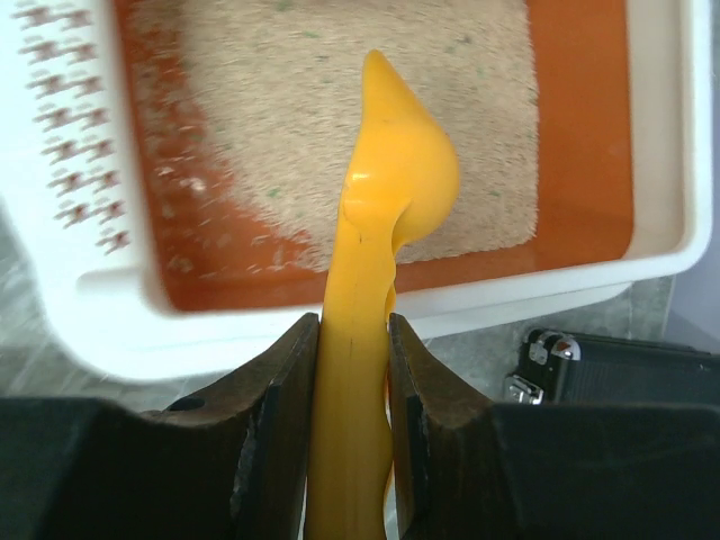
Operator: Which lies at a shorter distance from the camera: point column 138, row 356 or point column 398, row 232?
Robot: Point column 398, row 232.
Operator: Which is at a greater distance from the camera, point column 191, row 286 or point column 128, row 106?
Robot: Point column 191, row 286.
Operator: Could you check if point column 266, row 241 is closer to the camera than 80 cm? Yes or no?
Robot: Yes.
Operator: In this picture, how far from the camera is point column 437, row 134?
Robot: ~17.5 cm.
